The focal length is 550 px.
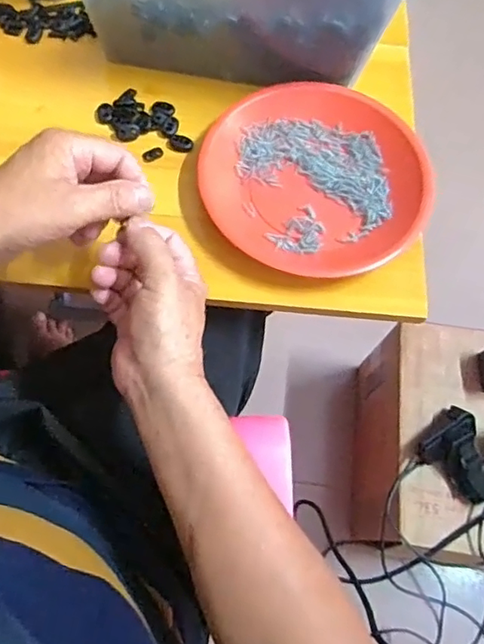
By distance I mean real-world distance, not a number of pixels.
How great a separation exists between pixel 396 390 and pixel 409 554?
0.192 metres

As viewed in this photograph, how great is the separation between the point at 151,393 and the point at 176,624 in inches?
8.02

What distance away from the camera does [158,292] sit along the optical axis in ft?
1.147

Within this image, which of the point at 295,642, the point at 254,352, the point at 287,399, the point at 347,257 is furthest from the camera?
the point at 287,399

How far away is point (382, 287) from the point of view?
459 mm

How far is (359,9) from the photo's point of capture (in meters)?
0.432

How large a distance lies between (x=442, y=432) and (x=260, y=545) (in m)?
0.393

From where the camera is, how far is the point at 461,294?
119.6cm

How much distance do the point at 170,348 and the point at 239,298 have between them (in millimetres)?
136

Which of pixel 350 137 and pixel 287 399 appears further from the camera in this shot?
pixel 287 399

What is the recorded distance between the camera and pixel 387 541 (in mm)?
658

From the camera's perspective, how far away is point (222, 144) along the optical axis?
1.575 feet

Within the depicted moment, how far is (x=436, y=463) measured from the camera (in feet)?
2.239

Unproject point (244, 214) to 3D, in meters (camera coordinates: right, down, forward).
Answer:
(0.002, -0.094, 0.472)

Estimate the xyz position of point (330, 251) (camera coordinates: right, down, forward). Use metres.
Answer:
(0.075, -0.061, 0.467)

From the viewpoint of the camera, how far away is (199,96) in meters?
0.530

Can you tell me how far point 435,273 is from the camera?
1263mm

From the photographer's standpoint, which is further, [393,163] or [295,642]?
[393,163]

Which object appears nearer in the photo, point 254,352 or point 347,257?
point 347,257

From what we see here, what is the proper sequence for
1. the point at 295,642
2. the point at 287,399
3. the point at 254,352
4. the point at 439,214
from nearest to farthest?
1. the point at 295,642
2. the point at 254,352
3. the point at 287,399
4. the point at 439,214

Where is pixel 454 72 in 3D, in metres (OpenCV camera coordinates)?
(0.528, -0.621, 1.349)

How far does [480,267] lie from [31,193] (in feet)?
3.396

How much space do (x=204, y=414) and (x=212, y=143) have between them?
0.822 ft
